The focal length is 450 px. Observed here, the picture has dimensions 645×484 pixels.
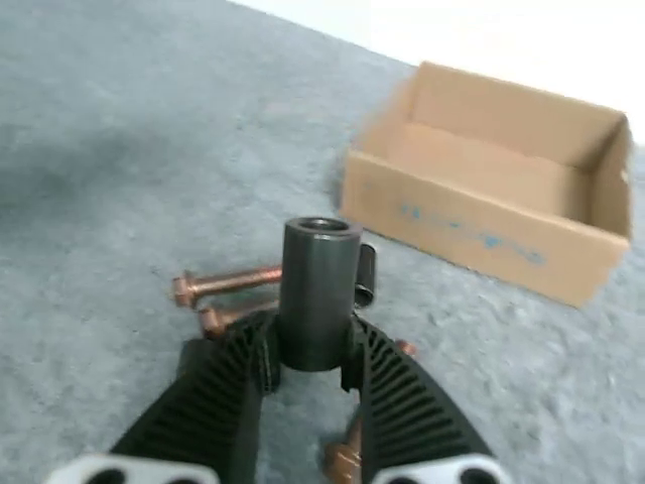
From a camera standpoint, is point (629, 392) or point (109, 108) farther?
point (109, 108)

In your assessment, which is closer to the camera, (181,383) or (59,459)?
(181,383)

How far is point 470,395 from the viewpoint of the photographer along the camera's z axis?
212 mm

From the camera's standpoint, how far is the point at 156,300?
0.238m

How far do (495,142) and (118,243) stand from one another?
27.9 centimetres

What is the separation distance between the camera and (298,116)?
37.8 centimetres

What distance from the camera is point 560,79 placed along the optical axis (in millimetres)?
399

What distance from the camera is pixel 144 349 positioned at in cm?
21.7

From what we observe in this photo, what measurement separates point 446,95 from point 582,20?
5.16 inches

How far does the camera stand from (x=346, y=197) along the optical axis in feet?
0.891

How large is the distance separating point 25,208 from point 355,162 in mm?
203

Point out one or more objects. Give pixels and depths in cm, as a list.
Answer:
- loose sleeve (364, 274): 24.1 cm
- loose bolts (227, 284): 23.9 cm

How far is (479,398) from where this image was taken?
21.1 centimetres

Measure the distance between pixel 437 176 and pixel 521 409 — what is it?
0.565 ft

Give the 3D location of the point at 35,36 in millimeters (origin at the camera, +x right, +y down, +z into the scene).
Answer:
(-295, -203, 446)

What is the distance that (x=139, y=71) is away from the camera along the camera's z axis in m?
0.411

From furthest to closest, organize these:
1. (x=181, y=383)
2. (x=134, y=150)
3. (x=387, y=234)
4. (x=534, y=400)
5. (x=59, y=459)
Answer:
(x=134, y=150) > (x=387, y=234) > (x=534, y=400) > (x=59, y=459) > (x=181, y=383)

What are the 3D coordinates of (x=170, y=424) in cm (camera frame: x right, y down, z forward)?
(-3.0, 3.3, 8.3)
